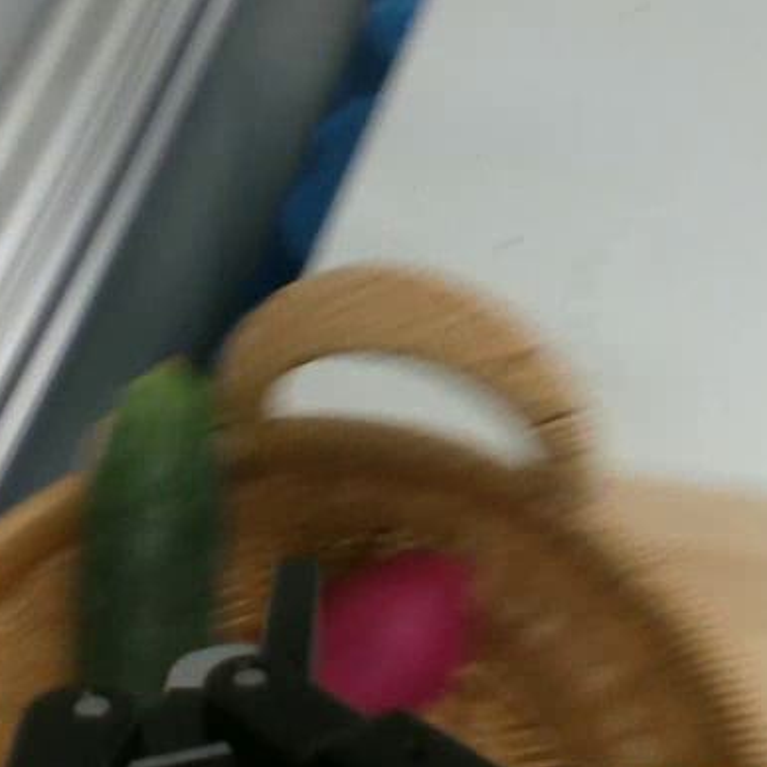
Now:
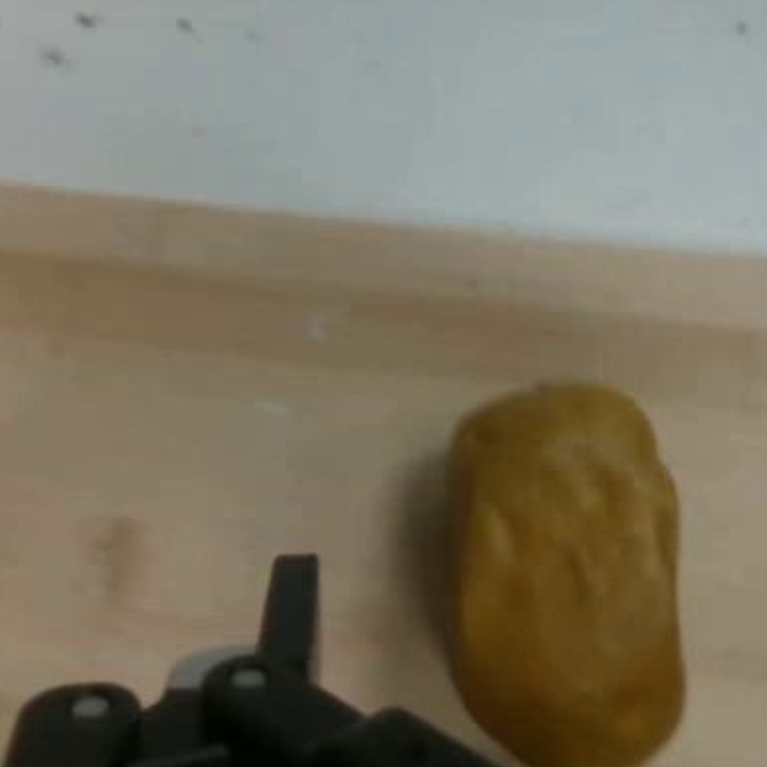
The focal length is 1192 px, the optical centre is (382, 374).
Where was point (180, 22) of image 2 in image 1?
out of view
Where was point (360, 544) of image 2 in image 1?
out of view
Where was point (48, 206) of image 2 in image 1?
out of view
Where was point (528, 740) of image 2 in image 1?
out of view
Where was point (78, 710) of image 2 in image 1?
on the gripper
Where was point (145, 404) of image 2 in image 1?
out of view
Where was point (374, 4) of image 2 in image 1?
out of view
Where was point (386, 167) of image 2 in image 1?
out of view
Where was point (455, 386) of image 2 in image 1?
out of view
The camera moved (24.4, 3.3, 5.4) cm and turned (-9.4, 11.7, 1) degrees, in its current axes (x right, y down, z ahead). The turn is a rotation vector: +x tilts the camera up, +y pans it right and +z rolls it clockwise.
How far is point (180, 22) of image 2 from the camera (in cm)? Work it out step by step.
In image 1: out of view, so can't triangulate
Depth by eye ≈ 37.7 cm
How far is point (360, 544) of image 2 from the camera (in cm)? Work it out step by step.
In image 1: out of view, so can't triangulate
Depth by eye ≈ 32.2 cm
